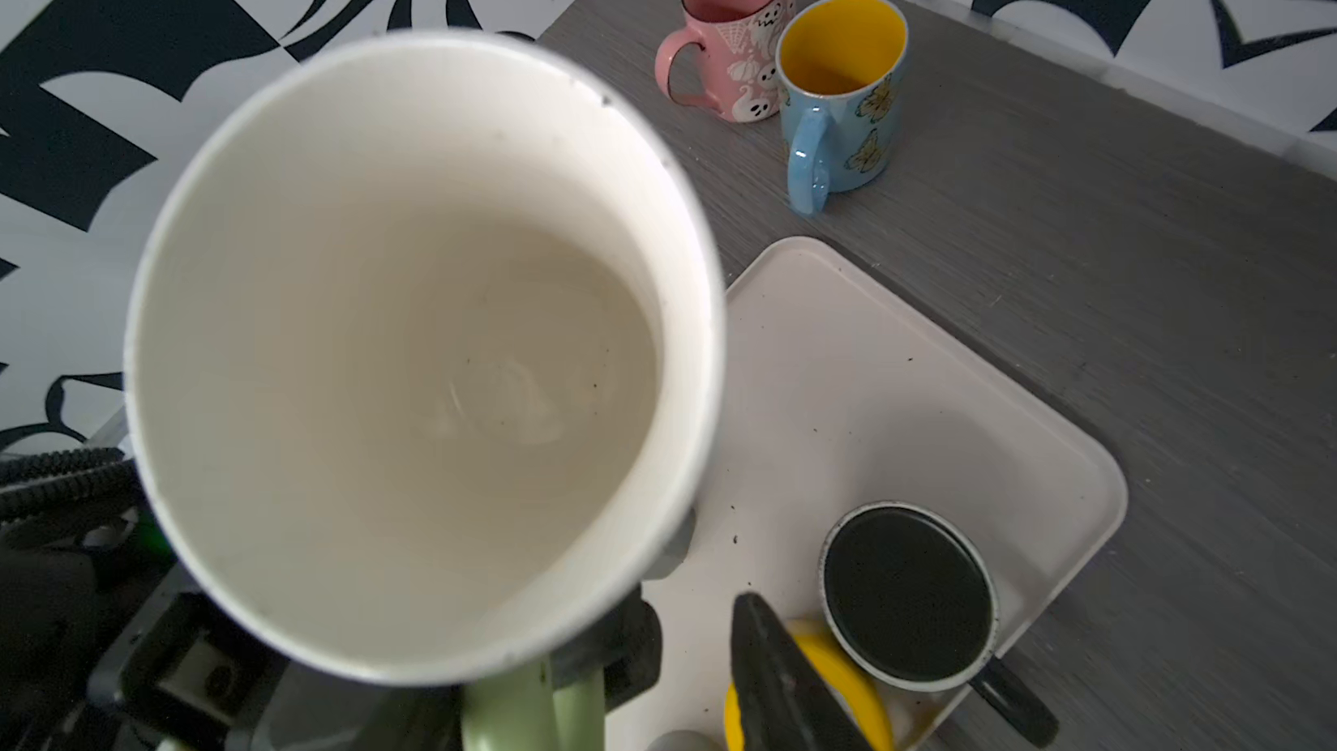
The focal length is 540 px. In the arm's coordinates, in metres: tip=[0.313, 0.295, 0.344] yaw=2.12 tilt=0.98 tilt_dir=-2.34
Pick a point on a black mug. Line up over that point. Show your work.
Black mug: pixel (911, 608)
Where the gripper would land: (634, 616)
Gap right in the picture ≈ 0.076 m
Gap up in the picture ≈ -0.003 m
Picture right, in the arm's axes = (cos(yaw), sin(yaw)) = (cos(2.12), sin(2.12)) = (-0.522, 0.853)
Picture up, in the arm's axes = (-sin(yaw), cos(yaw)) = (-0.853, -0.522)
Move = gap right × picture right + gap up × picture up = 0.076 × (-0.522, 0.853) + (-0.003) × (-0.853, -0.522) = (-0.037, 0.066) m
New position = tip + move = (0.313, 0.295) + (-0.037, 0.066) = (0.276, 0.361) m
Distance to move = √((-0.037)² + 0.066²) = 0.076 m
Already lined up (within 0.02 m)? 0.076 ≥ 0.02, so no
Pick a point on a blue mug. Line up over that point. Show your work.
Blue mug: pixel (841, 51)
Where the gripper would land: (634, 616)
Gap right in the picture ≈ 0.110 m
Gap up in the picture ≈ 0.349 m
Picture right, in the arm's axes = (cos(yaw), sin(yaw)) = (cos(2.12), sin(2.12)) = (-0.522, 0.853)
Picture up, in the arm's axes = (-sin(yaw), cos(yaw)) = (-0.853, -0.522)
Move = gap right × picture right + gap up × picture up = 0.110 × (-0.522, 0.853) + 0.349 × (-0.853, -0.522) = (-0.355, -0.088) m
New position = tip + move = (0.313, 0.295) + (-0.355, -0.088) = (-0.042, 0.207) m
Distance to move = √((-0.355)² + (-0.088)²) = 0.366 m
Already lined up (within 0.02 m)? 0.366 ≥ 0.02, so no
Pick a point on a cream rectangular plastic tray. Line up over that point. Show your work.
Cream rectangular plastic tray: pixel (867, 412)
Where the gripper would land: (634, 616)
Gap right in the picture ≈ 0.084 m
Gap up in the picture ≈ 0.113 m
Picture right, in the arm's axes = (cos(yaw), sin(yaw)) = (cos(2.12), sin(2.12)) = (-0.522, 0.853)
Picture up, in the arm's axes = (-sin(yaw), cos(yaw)) = (-0.853, -0.522)
Move = gap right × picture right + gap up × picture up = 0.084 × (-0.522, 0.853) + 0.113 × (-0.853, -0.522) = (-0.140, 0.013) m
New position = tip + move = (0.313, 0.295) + (-0.140, 0.013) = (0.173, 0.308) m
Distance to move = √((-0.140)² + 0.013²) = 0.141 m
Already lined up (within 0.02 m)? 0.141 ≥ 0.02, so no
